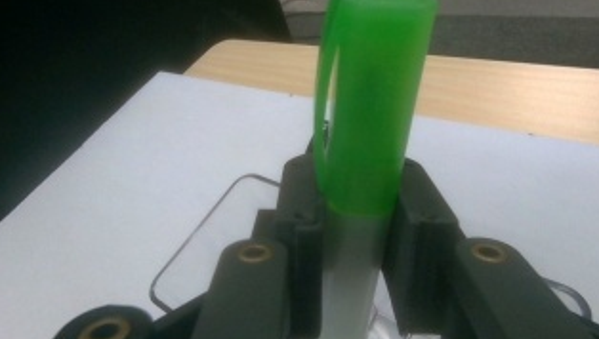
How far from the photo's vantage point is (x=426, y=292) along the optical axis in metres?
0.078

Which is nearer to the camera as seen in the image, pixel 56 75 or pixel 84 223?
pixel 84 223

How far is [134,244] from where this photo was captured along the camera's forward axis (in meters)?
0.315

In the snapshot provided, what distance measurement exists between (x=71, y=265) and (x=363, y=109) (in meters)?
0.322

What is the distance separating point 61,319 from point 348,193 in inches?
11.33

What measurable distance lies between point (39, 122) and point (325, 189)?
97.0 centimetres

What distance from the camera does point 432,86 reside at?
0.356 metres

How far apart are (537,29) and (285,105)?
4.429 feet

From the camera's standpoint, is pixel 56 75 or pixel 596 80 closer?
pixel 596 80

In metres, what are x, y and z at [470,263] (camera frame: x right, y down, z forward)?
(0.028, 0.015, 0.067)

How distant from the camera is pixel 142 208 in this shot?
338 mm

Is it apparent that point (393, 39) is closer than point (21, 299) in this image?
Yes

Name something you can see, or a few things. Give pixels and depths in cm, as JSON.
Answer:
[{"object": "green-capped highlighter", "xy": [367, 149], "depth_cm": 7.6}]

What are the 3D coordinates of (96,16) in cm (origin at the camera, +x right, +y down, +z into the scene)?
(-47.3, -35.8, 96.6)

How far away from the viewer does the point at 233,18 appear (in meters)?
1.249

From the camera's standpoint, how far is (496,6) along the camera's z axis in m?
1.511

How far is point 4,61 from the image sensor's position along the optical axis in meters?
0.820

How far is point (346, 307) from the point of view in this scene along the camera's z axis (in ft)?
0.317
